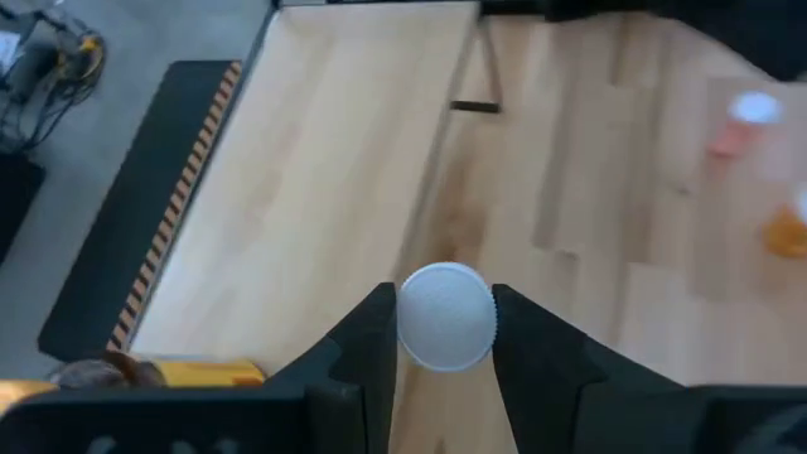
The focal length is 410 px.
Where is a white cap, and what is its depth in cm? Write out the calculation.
Position in the image: (447, 304)
Edges: (447, 262), (447, 371)
Size in pixels = 371 − 262 = 109 px
Actual size ≈ 2.6 cm
Distance = focal length × actual size ÷ size in pixels = 410 × 2.6 ÷ 109 = 9.8 cm
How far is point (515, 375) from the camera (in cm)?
8.7
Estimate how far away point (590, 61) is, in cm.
42.9
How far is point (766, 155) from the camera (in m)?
0.349
